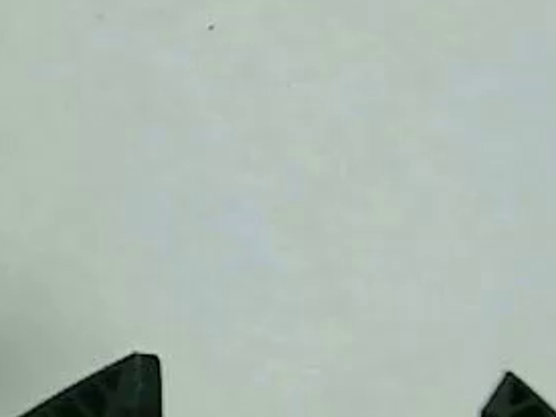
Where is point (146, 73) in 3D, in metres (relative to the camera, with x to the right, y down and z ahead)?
(-0.026, -0.027, 0.182)

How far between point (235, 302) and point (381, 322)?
0.04m

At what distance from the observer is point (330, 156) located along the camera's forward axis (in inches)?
7.87

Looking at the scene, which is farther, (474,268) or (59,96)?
(474,268)

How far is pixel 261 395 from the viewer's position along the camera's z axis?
19.0cm

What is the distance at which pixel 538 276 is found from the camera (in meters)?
0.22

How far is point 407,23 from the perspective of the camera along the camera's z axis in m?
0.21

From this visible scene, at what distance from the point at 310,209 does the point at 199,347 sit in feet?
0.13

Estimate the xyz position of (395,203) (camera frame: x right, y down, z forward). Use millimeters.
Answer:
(26, -1, 207)

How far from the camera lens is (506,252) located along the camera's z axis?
21.9 centimetres

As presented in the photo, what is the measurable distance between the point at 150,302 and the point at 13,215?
3.2cm

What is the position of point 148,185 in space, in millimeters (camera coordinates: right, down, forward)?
(-26, -5, 181)

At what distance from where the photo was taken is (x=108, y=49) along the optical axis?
0.18 m

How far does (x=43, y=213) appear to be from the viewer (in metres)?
0.17

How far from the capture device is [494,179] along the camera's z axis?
0.718 ft

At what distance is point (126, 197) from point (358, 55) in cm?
6.2

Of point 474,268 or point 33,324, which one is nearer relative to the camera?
point 33,324

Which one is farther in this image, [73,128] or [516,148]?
[516,148]

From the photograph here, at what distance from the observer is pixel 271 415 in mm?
191

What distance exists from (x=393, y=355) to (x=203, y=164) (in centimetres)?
6.1
